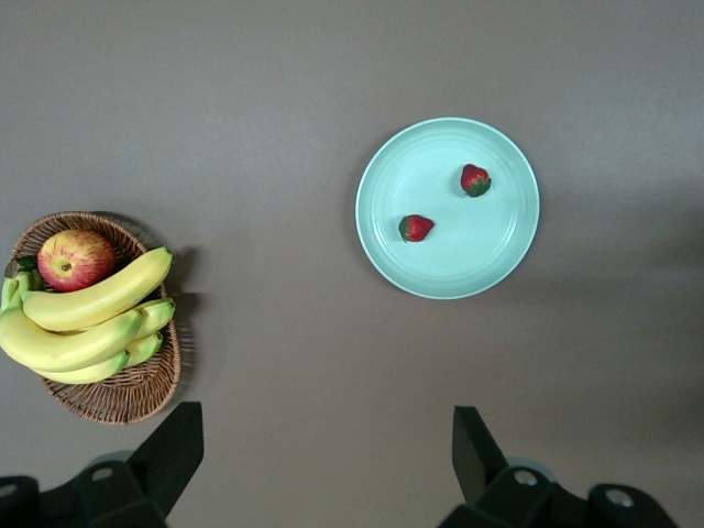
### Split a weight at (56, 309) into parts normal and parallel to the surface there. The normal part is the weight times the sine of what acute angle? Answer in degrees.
68 deg

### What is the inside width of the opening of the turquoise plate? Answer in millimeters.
188mm

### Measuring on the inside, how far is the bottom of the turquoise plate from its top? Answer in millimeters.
16mm

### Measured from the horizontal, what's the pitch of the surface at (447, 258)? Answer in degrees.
4 deg

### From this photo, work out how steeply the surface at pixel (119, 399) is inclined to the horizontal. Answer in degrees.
29 deg

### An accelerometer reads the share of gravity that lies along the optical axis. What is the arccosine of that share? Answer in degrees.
13 deg

